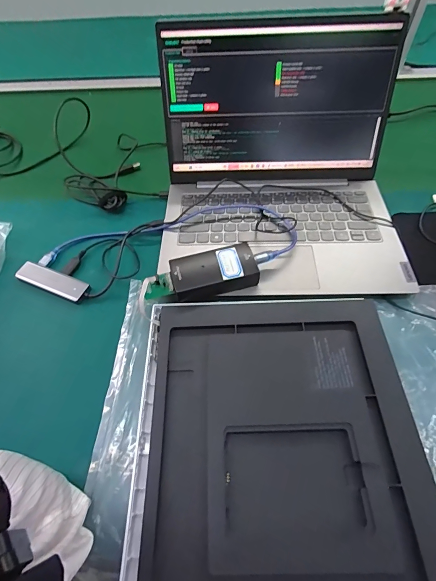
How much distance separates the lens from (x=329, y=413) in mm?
314

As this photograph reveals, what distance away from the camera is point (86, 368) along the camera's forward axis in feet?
1.231

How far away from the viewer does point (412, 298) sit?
40.2cm

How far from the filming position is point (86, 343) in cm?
39.3

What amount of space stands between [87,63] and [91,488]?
1321 millimetres

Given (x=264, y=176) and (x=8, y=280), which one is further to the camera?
(x=264, y=176)

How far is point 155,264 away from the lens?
435 millimetres

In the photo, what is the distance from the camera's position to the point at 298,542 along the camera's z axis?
0.266 meters

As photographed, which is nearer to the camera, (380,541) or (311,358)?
(380,541)

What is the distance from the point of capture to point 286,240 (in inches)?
17.67

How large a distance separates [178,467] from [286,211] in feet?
1.185

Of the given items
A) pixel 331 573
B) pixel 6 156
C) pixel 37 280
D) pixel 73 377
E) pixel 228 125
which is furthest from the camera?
pixel 6 156

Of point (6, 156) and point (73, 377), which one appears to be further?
point (6, 156)

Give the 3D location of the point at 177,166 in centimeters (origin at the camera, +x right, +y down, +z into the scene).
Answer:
(-6.3, -19.6, 51.6)

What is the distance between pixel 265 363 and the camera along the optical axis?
34.5cm

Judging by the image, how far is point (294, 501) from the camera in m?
0.284

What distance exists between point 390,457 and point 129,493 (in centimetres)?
23.4

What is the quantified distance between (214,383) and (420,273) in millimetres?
294

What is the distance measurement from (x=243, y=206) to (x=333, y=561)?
41.2 cm

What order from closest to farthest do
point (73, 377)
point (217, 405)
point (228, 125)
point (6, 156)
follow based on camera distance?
1. point (217, 405)
2. point (73, 377)
3. point (228, 125)
4. point (6, 156)

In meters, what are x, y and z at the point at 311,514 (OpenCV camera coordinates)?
(0.080, 0.190, 0.278)

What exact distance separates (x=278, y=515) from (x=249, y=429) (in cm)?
7.1

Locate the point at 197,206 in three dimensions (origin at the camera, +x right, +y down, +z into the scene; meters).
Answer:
(-0.030, -0.124, 0.483)
